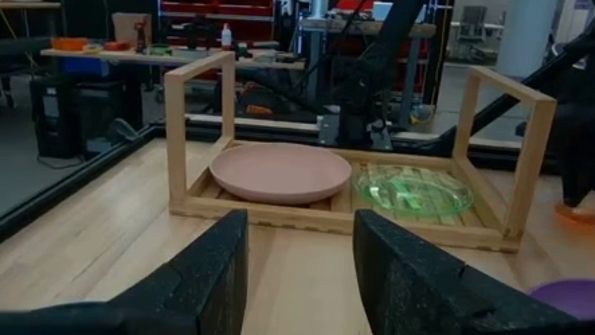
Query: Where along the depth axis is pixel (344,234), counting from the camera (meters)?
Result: Roughly 0.50 meters
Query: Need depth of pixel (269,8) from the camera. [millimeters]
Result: Roughly 3275 millimeters
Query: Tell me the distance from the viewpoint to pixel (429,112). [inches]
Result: Roughly 136 inches
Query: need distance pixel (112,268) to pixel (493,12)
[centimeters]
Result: Roughly 427 centimeters
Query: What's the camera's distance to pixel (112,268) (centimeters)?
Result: Roughly 41 centimeters
